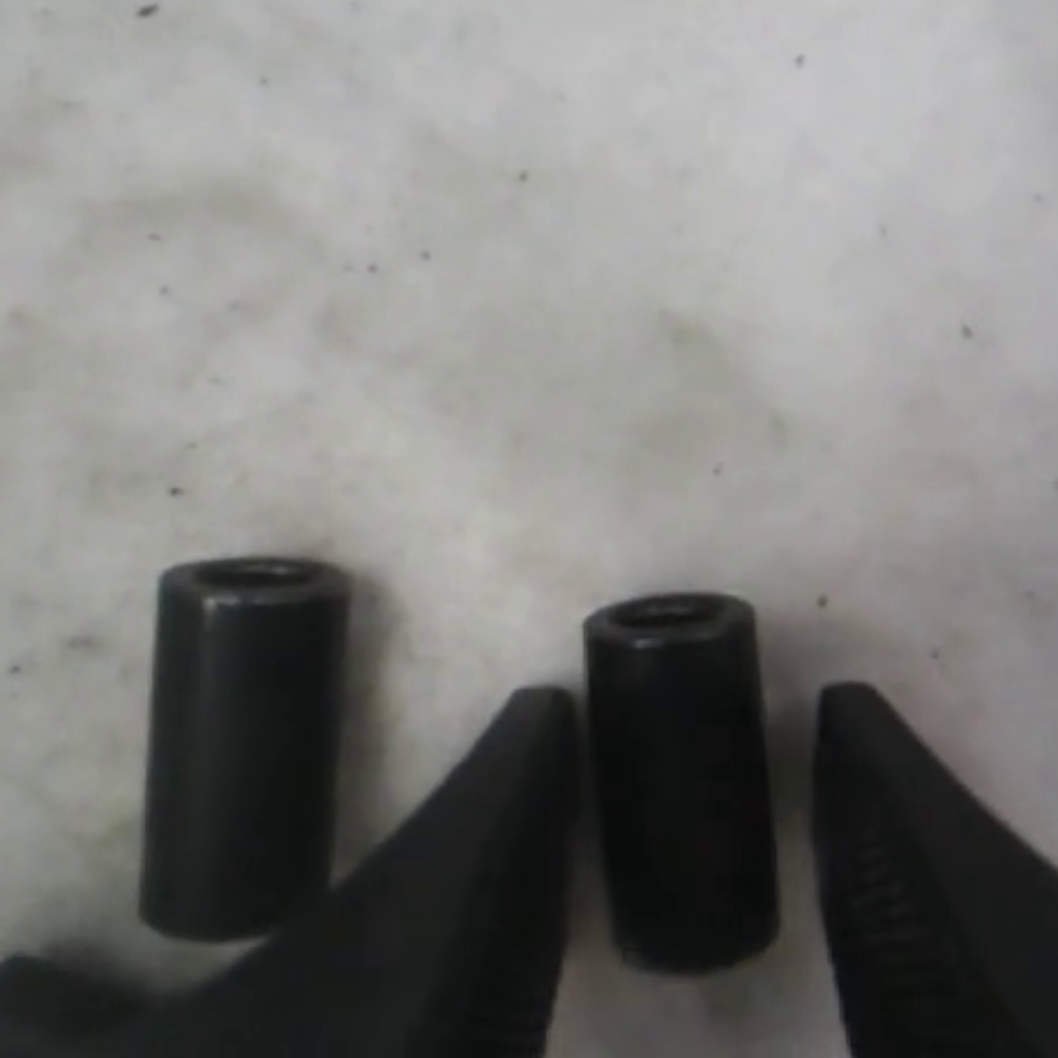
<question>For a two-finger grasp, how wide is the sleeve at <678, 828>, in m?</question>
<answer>around 0.017 meters</answer>
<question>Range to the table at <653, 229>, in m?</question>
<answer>around 0.119 meters</answer>
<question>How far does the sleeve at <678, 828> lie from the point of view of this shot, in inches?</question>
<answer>around 4.1 inches</answer>
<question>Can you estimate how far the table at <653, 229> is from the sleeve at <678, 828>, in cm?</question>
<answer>around 6.0 centimeters</answer>
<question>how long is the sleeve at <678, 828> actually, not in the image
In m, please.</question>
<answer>around 0.036 meters</answer>
